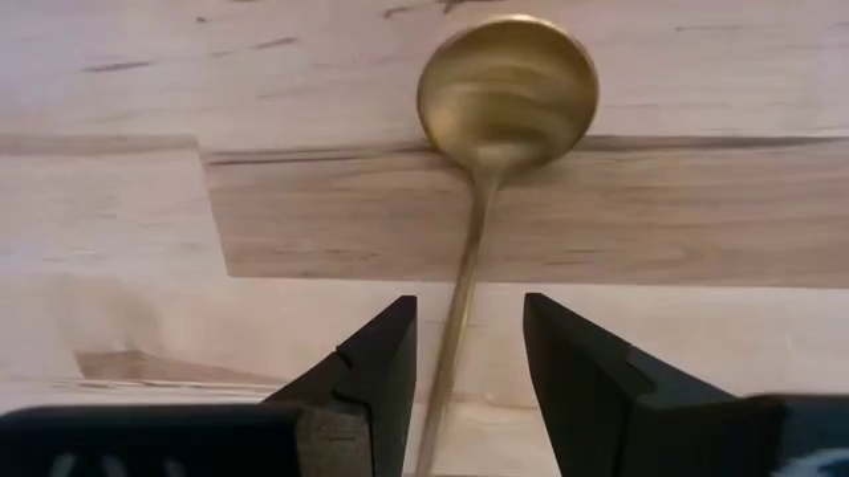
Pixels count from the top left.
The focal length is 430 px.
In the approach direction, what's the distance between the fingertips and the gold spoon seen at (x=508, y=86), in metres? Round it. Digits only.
0.01
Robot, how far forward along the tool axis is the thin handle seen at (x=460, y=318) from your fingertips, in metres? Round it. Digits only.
0.02
